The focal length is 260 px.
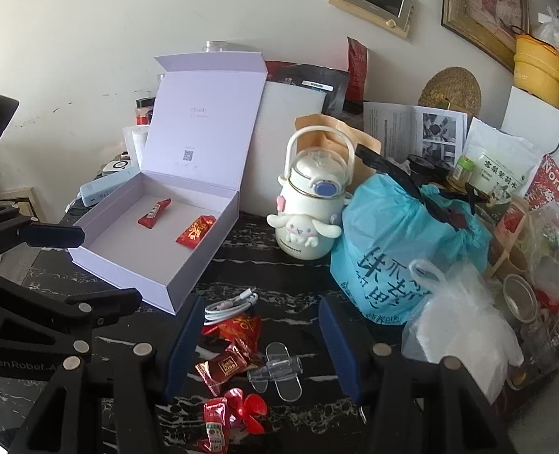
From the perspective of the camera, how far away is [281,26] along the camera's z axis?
0.492 m

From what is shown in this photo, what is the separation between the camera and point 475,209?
250mm

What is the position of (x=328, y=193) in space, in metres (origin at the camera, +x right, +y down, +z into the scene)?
(0.061, -0.041, 0.313)

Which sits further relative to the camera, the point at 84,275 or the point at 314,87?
the point at 314,87

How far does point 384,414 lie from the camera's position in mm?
48

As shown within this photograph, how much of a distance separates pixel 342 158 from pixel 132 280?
0.321 metres

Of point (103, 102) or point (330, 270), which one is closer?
point (330, 270)

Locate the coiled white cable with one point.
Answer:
[232, 306]

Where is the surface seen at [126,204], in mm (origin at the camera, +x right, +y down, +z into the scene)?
(-301, -46, 438)

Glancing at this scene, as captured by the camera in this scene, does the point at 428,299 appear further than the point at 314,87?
No

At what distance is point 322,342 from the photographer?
0.968 ft

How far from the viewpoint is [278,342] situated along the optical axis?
0.287 meters

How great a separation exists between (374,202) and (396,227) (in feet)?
0.145

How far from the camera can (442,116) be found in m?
0.488

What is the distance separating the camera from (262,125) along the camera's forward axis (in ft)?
1.358

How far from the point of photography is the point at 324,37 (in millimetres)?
515

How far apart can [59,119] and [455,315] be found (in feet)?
3.372

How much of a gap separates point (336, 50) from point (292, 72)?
196 millimetres
